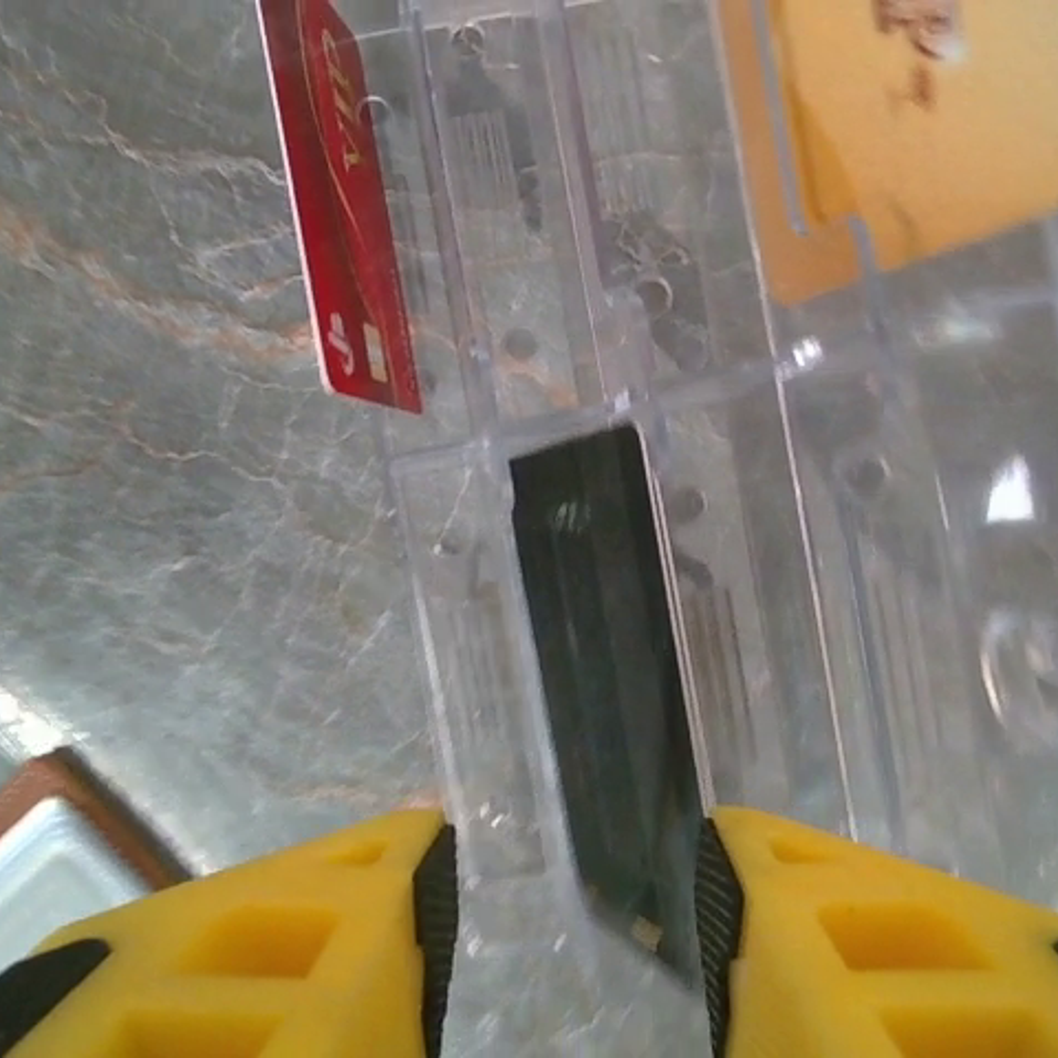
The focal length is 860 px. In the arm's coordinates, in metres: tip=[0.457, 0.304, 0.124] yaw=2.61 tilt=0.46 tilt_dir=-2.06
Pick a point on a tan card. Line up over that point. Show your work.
Tan card: pixel (986, 111)
Going straight down, the gripper lands at: (584, 732)
Offset right in the picture ~ 0.047 m
Offset up in the picture ~ 0.082 m
Picture right, in the arm's axes = (cos(yaw), sin(yaw)) = (cos(2.61), sin(2.61)) = (-0.862, 0.507)
Picture up, in the arm's axes = (-sin(yaw), cos(yaw)) = (-0.507, -0.862)
Move = offset right * picture right + offset up * picture up = 0.047 * (-0.862, 0.507) + 0.082 * (-0.507, -0.862) = (-0.082, -0.047) m
Target = tip + move = (0.457, 0.304) + (-0.082, -0.047) = (0.375, 0.257) m
Distance to move = sqrt((-0.082)**2 + (-0.047)**2) = 0.095 m
Already lined up (within 0.02 m)? 0.095 >= 0.02, so no
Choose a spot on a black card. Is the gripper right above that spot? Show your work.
Black card: pixel (600, 640)
Going straight down, the gripper lands at: (584, 732)
Offset right in the picture ~ 0.003 m
Offset up in the picture ~ 0.017 m
Picture right, in the arm's axes = (cos(yaw), sin(yaw)) = (cos(2.61), sin(2.61)) = (-0.862, 0.507)
Picture up, in the arm's axes = (-sin(yaw), cos(yaw)) = (-0.507, -0.862)
Move = offset right * picture right + offset up * picture up = 0.003 * (-0.862, 0.507) + 0.017 * (-0.507, -0.862) = (-0.011, -0.013) m
Target = tip + move = (0.457, 0.304) + (-0.011, -0.013) = (0.446, 0.291) m
Distance to move = sqrt((-0.011)**2 + (-0.013)**2) = 0.017 m
Lined up (within 0.02 m)? 0.017 < 0.02, so yes
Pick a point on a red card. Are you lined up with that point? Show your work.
Red card: pixel (344, 201)
Going straight down, the gripper lands at: (584, 732)
Offset right in the picture ~ -0.046 m
Offset up in the picture ~ 0.097 m
Picture right, in the arm's axes = (cos(yaw), sin(yaw)) = (cos(2.61), sin(2.61)) = (-0.862, 0.507)
Picture up, in the arm's axes = (-sin(yaw), cos(yaw)) = (-0.507, -0.862)
Move = offset right * picture right + offset up * picture up = -0.046 * (-0.862, 0.507) + 0.097 * (-0.507, -0.862) = (-0.010, -0.107) m
Target = tip + move = (0.457, 0.304) + (-0.010, -0.107) = (0.447, 0.197) m
Distance to move = sqrt((-0.010)**2 + (-0.107)**2) = 0.107 m
Lined up (within 0.02 m)? 0.107 >= 0.02, so no
